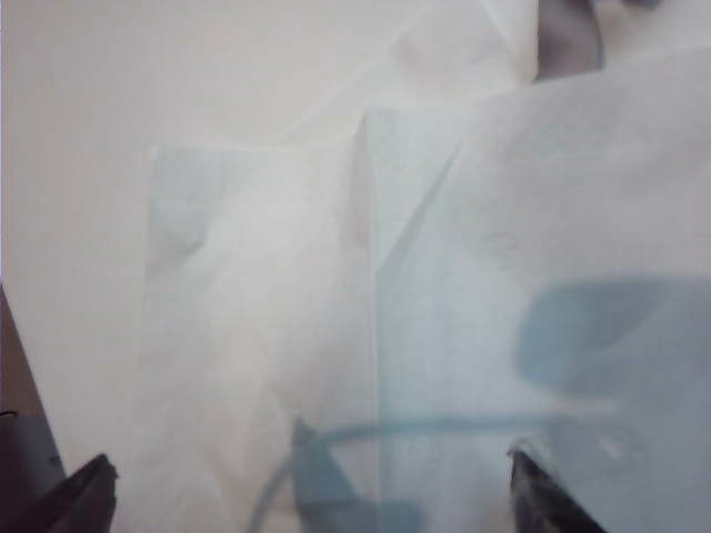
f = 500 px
Query: From the jaws, how far left or right is the ID card at 600,334?
Options: 7 centimetres to the right | 7 centimetres to the left
Result: 7 centimetres to the right
Query: Is the tissue at 279,289 on the gripper's line, within 1 centimetre?
Options: Yes | No
Result: No
Query: The ID card at 600,334: still ahead of the fingertips after they advance 7 centimetres in the direction they face?
Options: Yes | No
Result: No
